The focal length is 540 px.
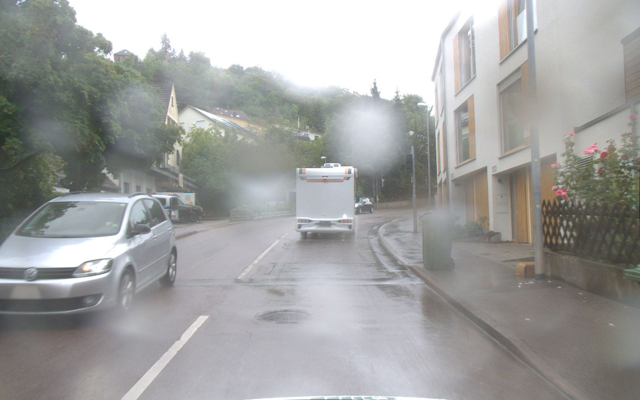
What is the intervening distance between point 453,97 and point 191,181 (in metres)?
35.0

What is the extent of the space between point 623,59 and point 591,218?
6.80m

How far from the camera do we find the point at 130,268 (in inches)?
282

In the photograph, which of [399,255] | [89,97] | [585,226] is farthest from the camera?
[399,255]

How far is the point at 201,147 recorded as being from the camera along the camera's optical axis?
5726cm

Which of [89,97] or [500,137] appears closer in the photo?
[89,97]

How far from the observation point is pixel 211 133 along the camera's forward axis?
68.1 metres

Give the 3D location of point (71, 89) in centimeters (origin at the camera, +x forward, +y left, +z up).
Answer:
(1247, 587, 236)

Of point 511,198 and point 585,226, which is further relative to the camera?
point 511,198

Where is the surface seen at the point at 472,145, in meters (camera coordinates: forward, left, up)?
(20.79, -5.68, 1.89)

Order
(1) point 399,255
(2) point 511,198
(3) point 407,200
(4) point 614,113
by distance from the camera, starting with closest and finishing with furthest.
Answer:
(4) point 614,113 < (1) point 399,255 < (2) point 511,198 < (3) point 407,200

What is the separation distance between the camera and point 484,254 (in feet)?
43.7

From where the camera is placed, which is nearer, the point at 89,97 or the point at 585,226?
the point at 585,226

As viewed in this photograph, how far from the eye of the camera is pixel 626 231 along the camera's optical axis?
768cm

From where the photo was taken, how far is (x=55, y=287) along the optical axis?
262 inches

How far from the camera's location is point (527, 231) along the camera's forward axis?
1695cm

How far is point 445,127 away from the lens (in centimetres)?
2753

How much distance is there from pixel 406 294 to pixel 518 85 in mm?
10398

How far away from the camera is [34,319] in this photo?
256 inches

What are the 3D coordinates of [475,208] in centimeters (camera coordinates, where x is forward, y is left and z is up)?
(2202, -616, -46)

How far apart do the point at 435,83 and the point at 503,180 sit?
17.4 metres

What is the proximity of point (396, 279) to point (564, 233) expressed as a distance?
3.04 meters

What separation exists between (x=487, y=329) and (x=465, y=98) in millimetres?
16597
